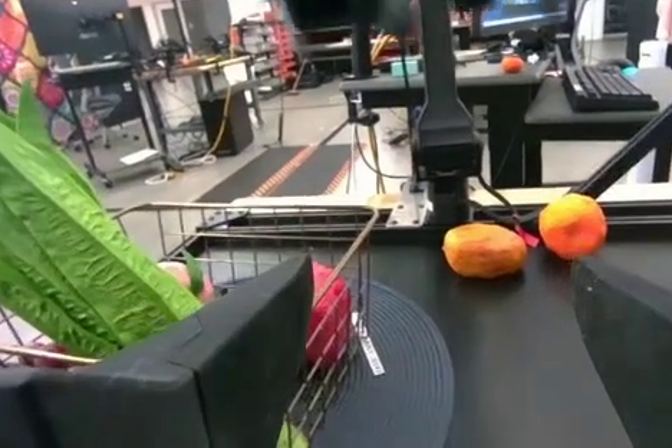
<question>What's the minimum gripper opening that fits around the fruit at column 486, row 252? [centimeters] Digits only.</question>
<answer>6</answer>
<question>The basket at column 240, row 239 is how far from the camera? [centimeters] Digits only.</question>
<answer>66</answer>
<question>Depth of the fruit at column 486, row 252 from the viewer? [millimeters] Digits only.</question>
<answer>506</answer>
